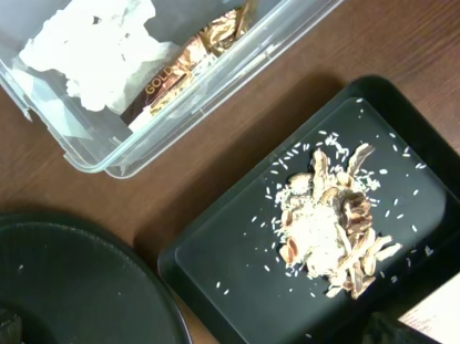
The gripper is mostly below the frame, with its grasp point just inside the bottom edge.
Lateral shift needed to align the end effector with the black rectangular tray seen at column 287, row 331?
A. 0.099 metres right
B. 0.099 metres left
A
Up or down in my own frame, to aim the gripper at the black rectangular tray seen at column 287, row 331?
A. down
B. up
A
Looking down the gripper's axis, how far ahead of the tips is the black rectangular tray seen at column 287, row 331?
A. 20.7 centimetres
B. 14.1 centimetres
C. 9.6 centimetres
A
